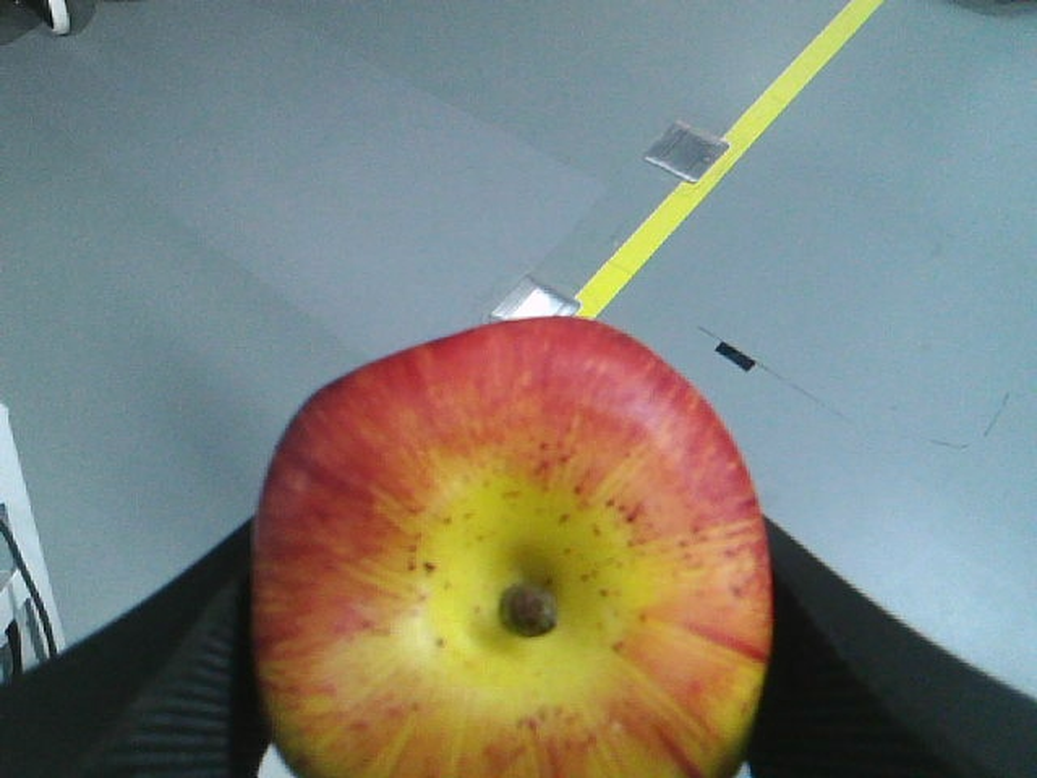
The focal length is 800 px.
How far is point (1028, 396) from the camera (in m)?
1.19
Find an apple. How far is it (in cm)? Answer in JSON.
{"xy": [512, 563], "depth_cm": 9.8}
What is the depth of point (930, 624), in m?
1.05
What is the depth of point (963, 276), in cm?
130.7
